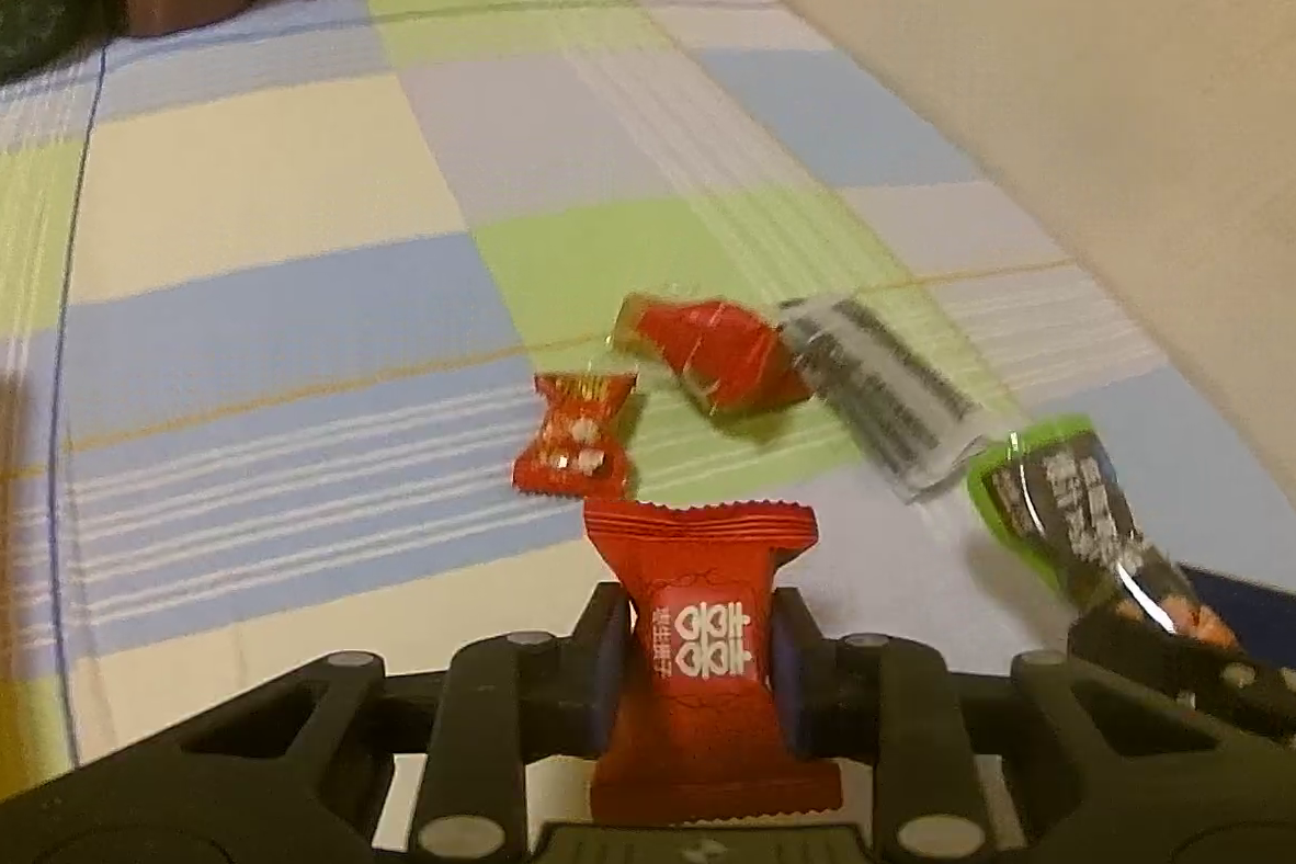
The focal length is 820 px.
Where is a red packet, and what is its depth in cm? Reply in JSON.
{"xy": [726, 356], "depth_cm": 24.6}
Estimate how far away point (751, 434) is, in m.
0.274
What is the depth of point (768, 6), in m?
0.540
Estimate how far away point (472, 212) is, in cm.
32.3
